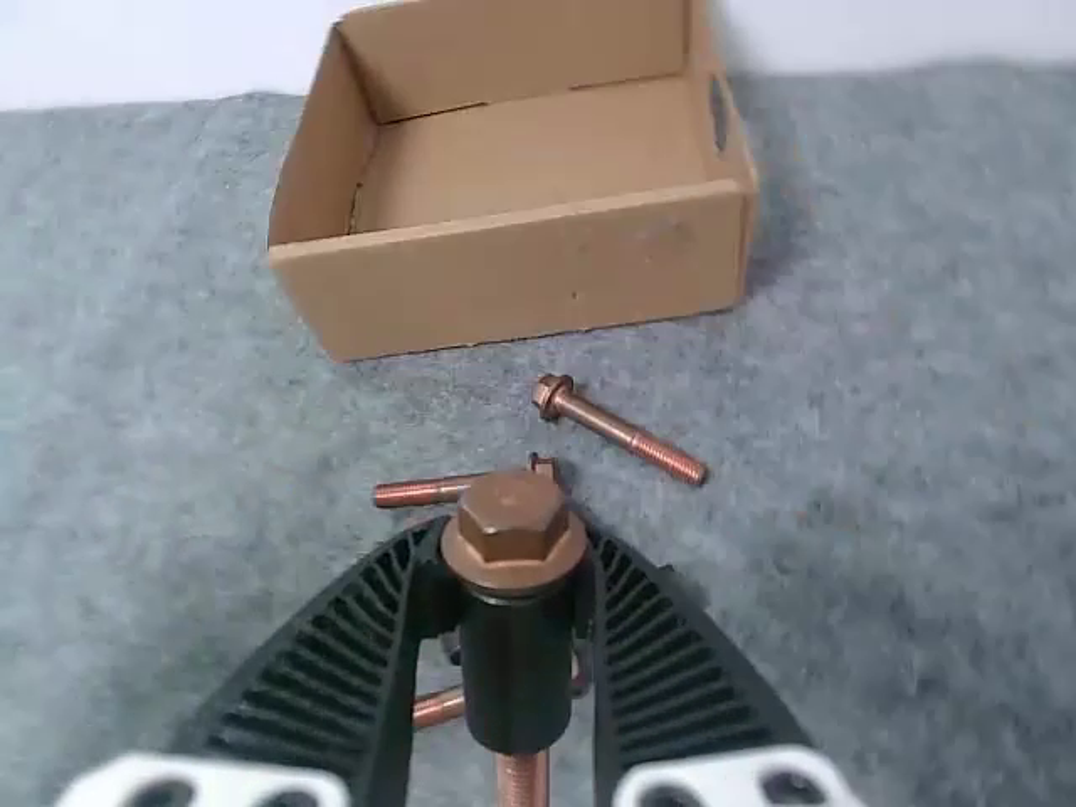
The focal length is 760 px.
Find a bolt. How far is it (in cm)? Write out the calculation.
Position in the image: (555, 395)
Endpoints: (535, 387), (699, 461)
Span in the image = √((699 − 535)² + (461 − 387)²) = 180 px
True span ≈ 7.1 cm
Distance from the camera = focal length × true span / span in the image = 760 × 7.1 / 180 = 30.0 cm
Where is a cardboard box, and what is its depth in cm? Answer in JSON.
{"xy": [510, 168], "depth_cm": 40.5}
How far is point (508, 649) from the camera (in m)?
0.120
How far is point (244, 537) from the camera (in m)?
0.305
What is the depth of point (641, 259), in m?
0.293
